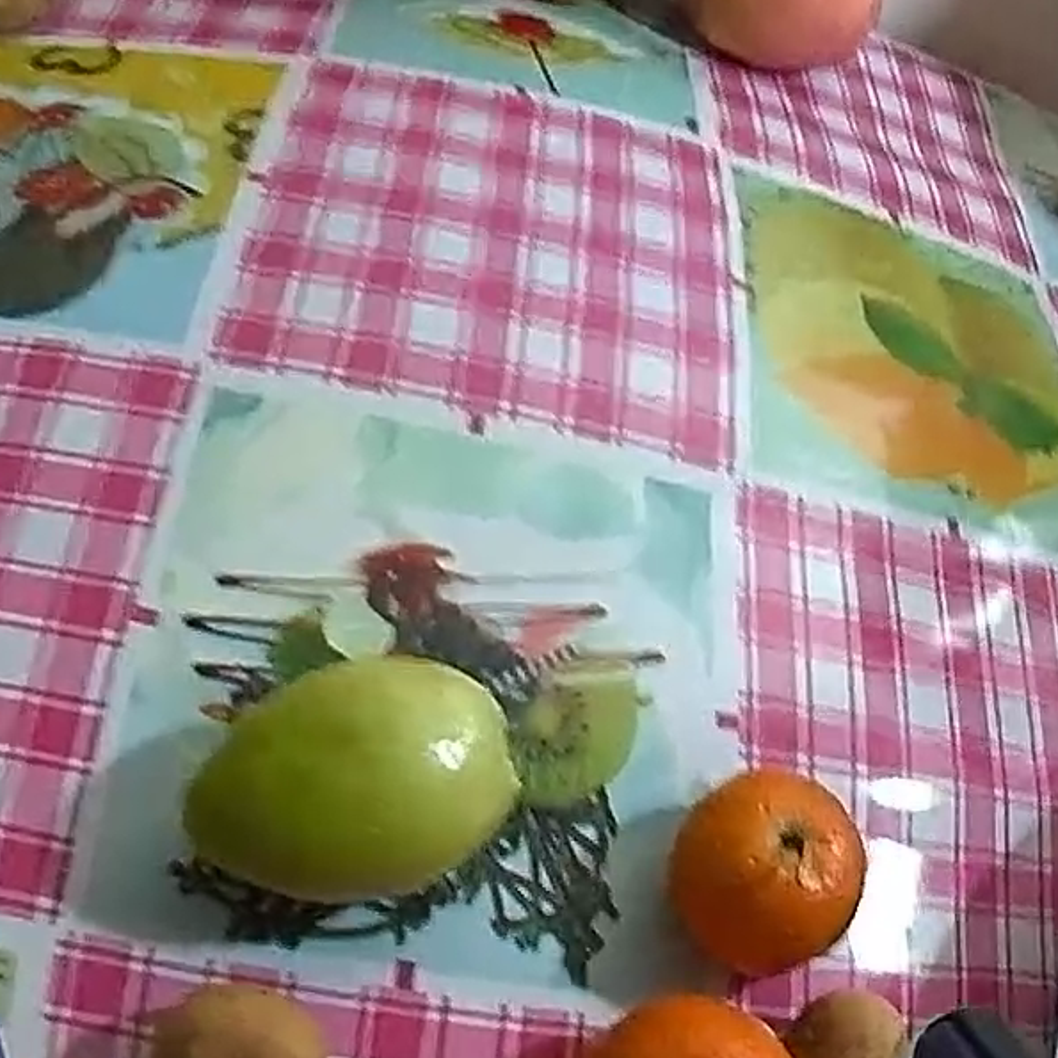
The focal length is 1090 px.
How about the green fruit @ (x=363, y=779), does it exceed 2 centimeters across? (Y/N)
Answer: Y
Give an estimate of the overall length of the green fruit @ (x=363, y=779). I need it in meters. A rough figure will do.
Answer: 0.05 meters or so.
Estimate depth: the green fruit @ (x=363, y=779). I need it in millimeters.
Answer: 168 millimeters or so.
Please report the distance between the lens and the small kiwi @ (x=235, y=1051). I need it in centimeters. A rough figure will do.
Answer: 16 centimeters from the camera.
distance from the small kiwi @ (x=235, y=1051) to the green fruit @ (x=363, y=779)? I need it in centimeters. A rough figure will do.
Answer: It's about 5 centimeters.
